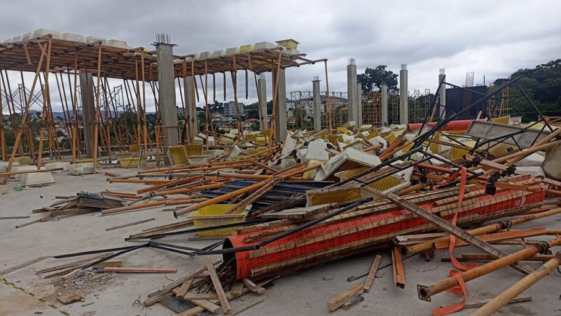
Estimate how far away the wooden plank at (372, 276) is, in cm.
368.4
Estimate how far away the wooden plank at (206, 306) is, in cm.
322.8
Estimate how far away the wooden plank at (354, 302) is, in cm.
327.3
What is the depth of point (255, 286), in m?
3.510
